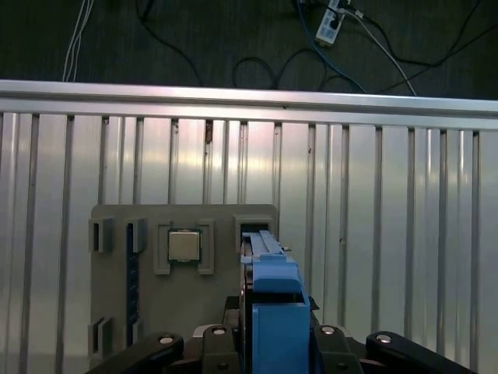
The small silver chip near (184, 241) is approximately 3.2 cm in width.
